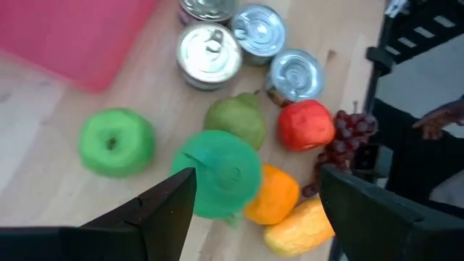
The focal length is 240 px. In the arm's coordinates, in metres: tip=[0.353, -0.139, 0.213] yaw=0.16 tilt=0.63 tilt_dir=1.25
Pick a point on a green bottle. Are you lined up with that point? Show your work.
Green bottle: at (220, 172)
Going straight down, the gripper lands at: (220, 177)
Error right in the image ≈ -0.001 m
Error up in the image ≈ 0.003 m
Image right, in the arm's axes = (cos(yaw), sin(yaw)) = (cos(0.16), sin(0.16)) = (0.987, 0.159)
Image up, in the arm's axes = (-sin(yaw), cos(yaw)) = (-0.159, 0.987)
Move = error right · image right + error up · image up = -0.001 · (0.987, 0.159) + 0.003 · (-0.159, 0.987) = (-0.001, 0.003) m
Target = tip + move = (0.353, -0.139) + (-0.001, 0.003) = (0.352, -0.136) m
Length of the move = √((-0.001)² + 0.003²) = 0.003 m
Lined up (within 0.02 m)? 0.003 < 0.02, so yes
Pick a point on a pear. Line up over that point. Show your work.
Pear: at (236, 122)
Going straight down, the gripper lands at: (220, 177)
Error right in the image ≈ 0.039 m
Error up in the image ≈ 0.062 m
Image right, in the arm's axes = (cos(yaw), sin(yaw)) = (cos(0.16), sin(0.16)) = (0.987, 0.159)
Image up, in the arm's axes = (-sin(yaw), cos(yaw)) = (-0.159, 0.987)
Move = error right · image right + error up · image up = 0.039 · (0.987, 0.159) + 0.062 · (-0.159, 0.987) = (0.029, 0.067) m
Target = tip + move = (0.353, -0.139) + (0.029, 0.067) = (0.382, -0.072) m
Length of the move = √(0.029² + 0.067²) = 0.073 m
Already lined up (within 0.02 m)? 0.073 ≥ 0.02, so no
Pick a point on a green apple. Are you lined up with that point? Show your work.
Green apple: at (116, 142)
Going straight down, the gripper lands at: (220, 177)
Error right in the image ≈ -0.084 m
Error up in the image ≈ 0.035 m
Image right, in the arm's axes = (cos(yaw), sin(yaw)) = (cos(0.16), sin(0.16)) = (0.987, 0.159)
Image up, in the arm's axes = (-sin(yaw), cos(yaw)) = (-0.159, 0.987)
Move = error right · image right + error up · image up = -0.084 · (0.987, 0.159) + 0.035 · (-0.159, 0.987) = (-0.088, 0.021) m
Target = tip + move = (0.353, -0.139) + (-0.088, 0.021) = (0.265, -0.118) m
Length of the move = √((-0.088)² + 0.021²) = 0.090 m
Lined up (within 0.02 m)? 0.090 ≥ 0.02, so no
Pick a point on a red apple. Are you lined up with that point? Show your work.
Red apple: at (305, 125)
Going straight down, the gripper lands at: (220, 177)
Error right in the image ≈ 0.129 m
Error up in the image ≈ 0.065 m
Image right, in the arm's axes = (cos(yaw), sin(yaw)) = (cos(0.16), sin(0.16)) = (0.987, 0.159)
Image up, in the arm's axes = (-sin(yaw), cos(yaw)) = (-0.159, 0.987)
Move = error right · image right + error up · image up = 0.129 · (0.987, 0.159) + 0.065 · (-0.159, 0.987) = (0.117, 0.085) m
Target = tip + move = (0.353, -0.139) + (0.117, 0.085) = (0.470, -0.054) m
Length of the move = √(0.117² + 0.085²) = 0.145 m
Lined up (within 0.02 m)? 0.145 ≥ 0.02, so no
